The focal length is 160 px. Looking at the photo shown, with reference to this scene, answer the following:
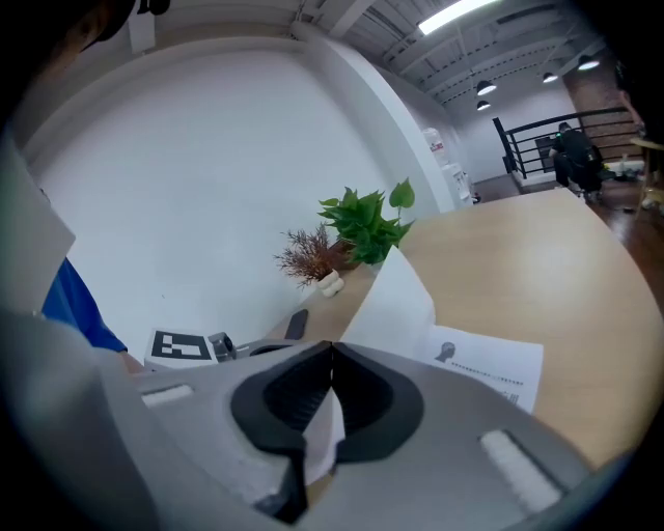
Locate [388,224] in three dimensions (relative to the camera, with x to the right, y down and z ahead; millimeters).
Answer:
(134, -98, 364)

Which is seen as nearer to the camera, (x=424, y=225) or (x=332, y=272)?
(x=332, y=272)

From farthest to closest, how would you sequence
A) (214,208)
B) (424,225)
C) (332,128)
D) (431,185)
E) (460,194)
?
1. (460,194)
2. (431,185)
3. (332,128)
4. (424,225)
5. (214,208)

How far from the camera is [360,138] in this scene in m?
1.015

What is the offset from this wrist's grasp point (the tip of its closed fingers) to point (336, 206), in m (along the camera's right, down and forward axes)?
(0.013, -0.184, 0.233)

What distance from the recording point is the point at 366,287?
509mm

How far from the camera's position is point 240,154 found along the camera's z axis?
1.902 ft

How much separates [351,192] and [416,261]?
295 millimetres

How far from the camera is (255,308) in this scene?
0.610m

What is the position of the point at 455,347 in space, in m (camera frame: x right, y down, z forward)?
(0.184, 0.126, 0.183)

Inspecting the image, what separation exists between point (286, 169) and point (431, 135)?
167.9 centimetres

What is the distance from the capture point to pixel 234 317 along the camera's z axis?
562 mm

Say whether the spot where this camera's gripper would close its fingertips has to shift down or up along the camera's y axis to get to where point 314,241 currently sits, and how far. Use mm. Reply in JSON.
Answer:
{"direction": "up", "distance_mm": 133}

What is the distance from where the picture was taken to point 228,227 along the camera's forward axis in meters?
0.565

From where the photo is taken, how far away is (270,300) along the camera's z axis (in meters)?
0.645

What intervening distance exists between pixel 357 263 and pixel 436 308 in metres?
0.437

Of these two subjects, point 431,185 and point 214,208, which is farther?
point 431,185

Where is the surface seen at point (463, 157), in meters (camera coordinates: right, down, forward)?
(3.536, -2.946, 3.014)

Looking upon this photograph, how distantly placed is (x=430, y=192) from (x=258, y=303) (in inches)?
54.88

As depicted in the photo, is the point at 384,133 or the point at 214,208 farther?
the point at 384,133

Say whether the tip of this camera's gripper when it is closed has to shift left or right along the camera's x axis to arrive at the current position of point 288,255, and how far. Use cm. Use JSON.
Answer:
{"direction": "left", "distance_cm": 15.9}

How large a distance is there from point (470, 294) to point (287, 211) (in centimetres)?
74.1

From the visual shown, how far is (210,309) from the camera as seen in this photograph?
20.13 inches

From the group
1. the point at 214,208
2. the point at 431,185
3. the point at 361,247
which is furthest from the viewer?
the point at 431,185

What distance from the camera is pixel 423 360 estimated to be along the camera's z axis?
0.200 m

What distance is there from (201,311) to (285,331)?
13.80 inches

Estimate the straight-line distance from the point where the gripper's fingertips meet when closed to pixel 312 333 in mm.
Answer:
387
